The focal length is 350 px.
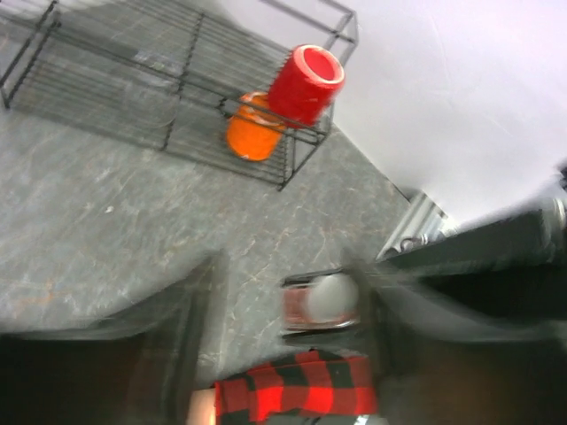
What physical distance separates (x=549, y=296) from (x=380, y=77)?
681 mm

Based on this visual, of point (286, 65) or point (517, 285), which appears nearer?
point (517, 285)

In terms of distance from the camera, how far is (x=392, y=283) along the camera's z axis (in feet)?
0.349

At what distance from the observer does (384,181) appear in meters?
0.781

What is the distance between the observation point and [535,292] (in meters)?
0.131

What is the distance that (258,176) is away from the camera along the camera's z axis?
0.625 meters

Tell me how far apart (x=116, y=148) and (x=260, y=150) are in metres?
0.228

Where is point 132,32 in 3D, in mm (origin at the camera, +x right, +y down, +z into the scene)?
(-293, -341, 645)

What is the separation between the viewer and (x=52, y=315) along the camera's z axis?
0.404m

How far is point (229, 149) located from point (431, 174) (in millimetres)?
454

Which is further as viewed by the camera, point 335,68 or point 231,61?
point 231,61

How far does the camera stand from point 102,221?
0.476 m

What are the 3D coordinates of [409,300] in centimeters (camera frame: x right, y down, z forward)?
(3.2, 2.3, 9.1)

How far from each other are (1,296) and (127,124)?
0.970 ft

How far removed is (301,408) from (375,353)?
42.1 cm

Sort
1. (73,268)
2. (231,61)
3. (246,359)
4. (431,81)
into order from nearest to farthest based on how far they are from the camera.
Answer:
(73,268), (246,359), (431,81), (231,61)

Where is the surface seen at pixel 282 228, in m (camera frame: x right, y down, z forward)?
(-0.011, 0.026, 0.603)

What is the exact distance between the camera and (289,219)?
619 millimetres

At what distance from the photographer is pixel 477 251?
0.144 metres

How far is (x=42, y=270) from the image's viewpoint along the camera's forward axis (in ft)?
1.378

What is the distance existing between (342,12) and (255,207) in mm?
440

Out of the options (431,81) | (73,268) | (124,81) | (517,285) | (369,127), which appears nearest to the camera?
(517,285)

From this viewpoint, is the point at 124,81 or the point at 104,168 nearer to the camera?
the point at 104,168
